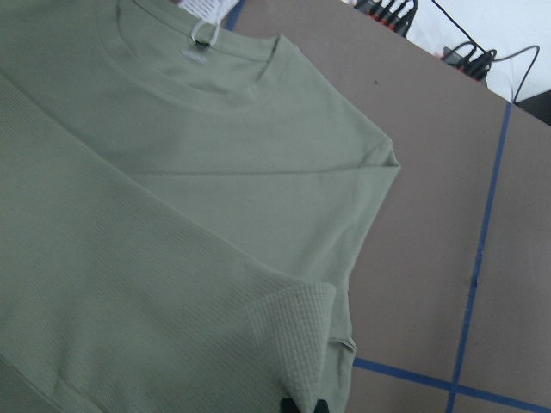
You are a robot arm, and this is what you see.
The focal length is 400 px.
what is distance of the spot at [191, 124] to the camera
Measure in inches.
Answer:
approximately 15.4 in
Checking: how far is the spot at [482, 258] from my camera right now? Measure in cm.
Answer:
approximately 51.9 cm
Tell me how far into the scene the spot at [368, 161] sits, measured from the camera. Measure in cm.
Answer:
approximately 46.8 cm
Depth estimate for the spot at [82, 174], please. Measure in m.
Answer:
approximately 0.343 m
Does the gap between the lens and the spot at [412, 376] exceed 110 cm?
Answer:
no
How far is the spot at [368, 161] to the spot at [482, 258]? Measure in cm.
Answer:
approximately 20.6 cm
